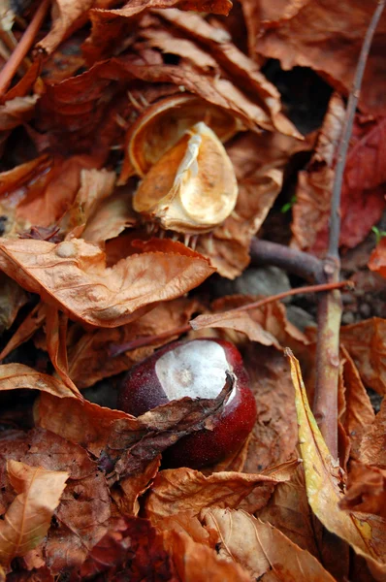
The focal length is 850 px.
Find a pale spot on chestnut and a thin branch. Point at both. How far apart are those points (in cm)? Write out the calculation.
Pale spot on chestnut: pixel (193, 371), depth ≈ 20.9 cm
Thin branch: pixel (242, 308), depth ≈ 22.3 cm
Gap in the image plane ≈ 2.0 cm
Depth gap = 22.3 - 20.9 = 1.4 cm
Straight-line distance = √(gap in the image plane² + depth gap²) = √(2.0² + 1.4²) = 2.4 cm
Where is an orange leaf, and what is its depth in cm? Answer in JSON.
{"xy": [204, 491], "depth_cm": 19.5}
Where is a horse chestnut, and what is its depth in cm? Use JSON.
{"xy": [194, 382], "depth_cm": 20.7}
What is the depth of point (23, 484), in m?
0.184
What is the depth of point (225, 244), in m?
0.236
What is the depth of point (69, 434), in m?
0.206
